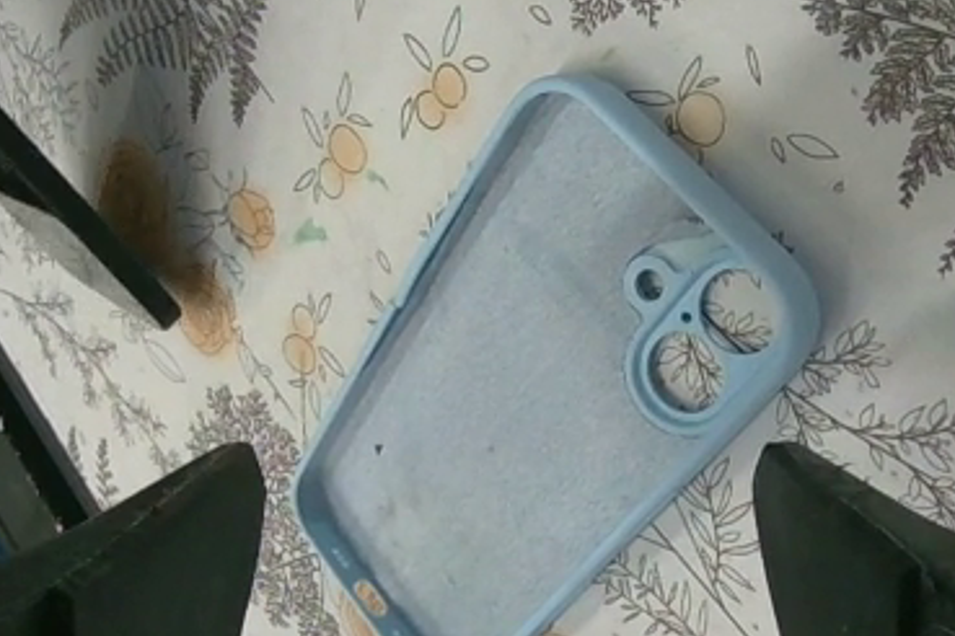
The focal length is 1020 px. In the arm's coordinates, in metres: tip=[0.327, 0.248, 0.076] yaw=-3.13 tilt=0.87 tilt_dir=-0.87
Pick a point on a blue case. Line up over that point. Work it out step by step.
Blue case: at (596, 319)
Where the gripper would land: (704, 374)
Offset right in the image ≈ -0.023 m
Offset up in the image ≈ 0.009 m
Image right, in the arm's axes = (cos(yaw), sin(yaw)) = (cos(-3.13), sin(-3.13)) = (-1.000, -0.012)
Image up, in the arm's axes = (-sin(yaw), cos(yaw)) = (0.012, -1.000)
Move = offset right * image right + offset up * image up = -0.023 * (-1.000, -0.012) + 0.009 * (0.012, -1.000) = (0.023, -0.009) m
Target = tip + move = (0.327, 0.248) + (0.023, -0.009) = (0.350, 0.239) m
Length of the move = sqrt(0.023^2 + (-0.009)^2) = 0.025 m
Lined up before the move (within 0.02 m)? 0.025 >= 0.02, so no
